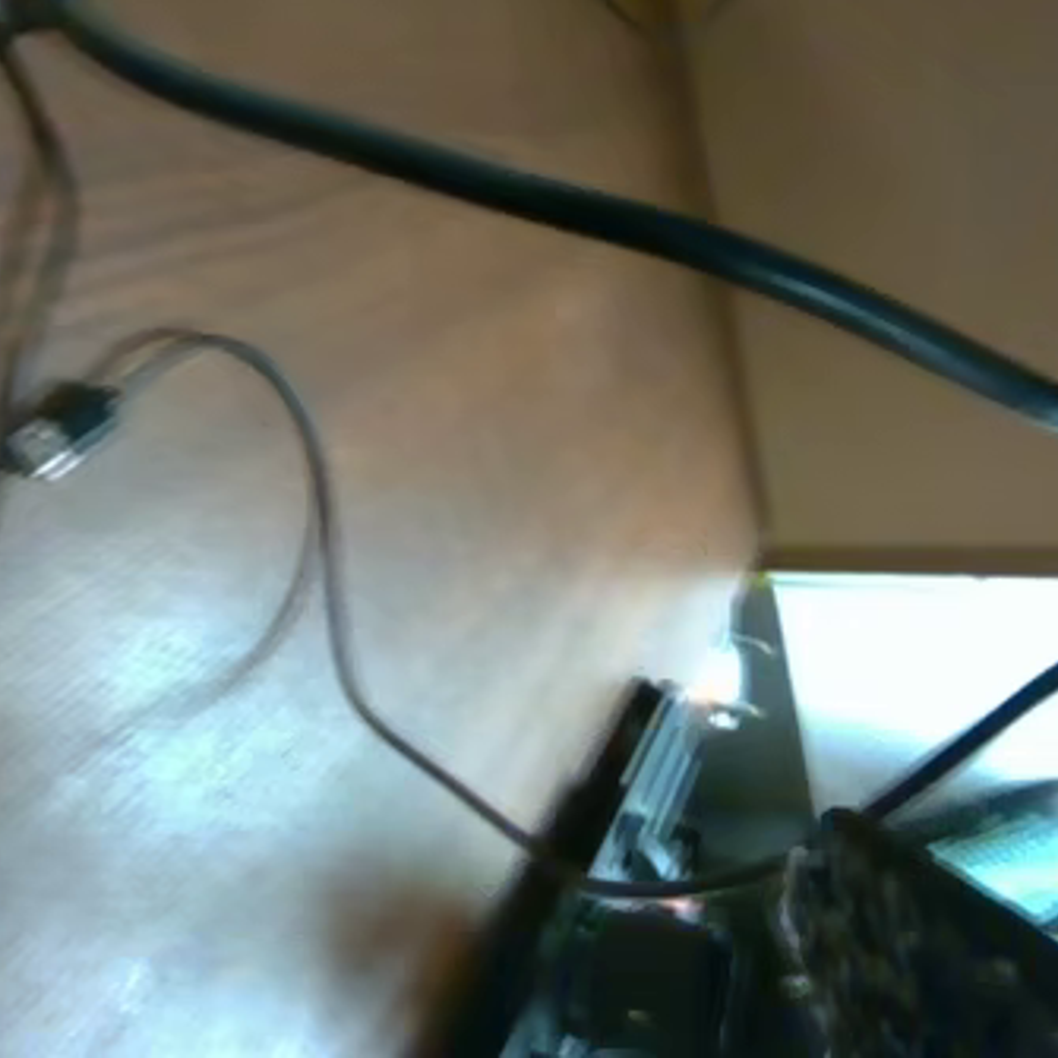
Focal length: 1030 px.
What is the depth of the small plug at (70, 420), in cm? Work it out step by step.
Actual size ≈ 3.6 cm
Opposite edges: (16, 476), (105, 386)
Size in the image = √((105 − 16)² + (476 − 386)²) = 127 px
Depth = focal length × actual size / size in the image = 1030 × 3.6 / 127 = 29.2 cm
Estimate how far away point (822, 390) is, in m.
0.857
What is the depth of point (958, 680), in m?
0.892
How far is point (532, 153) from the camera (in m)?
0.543
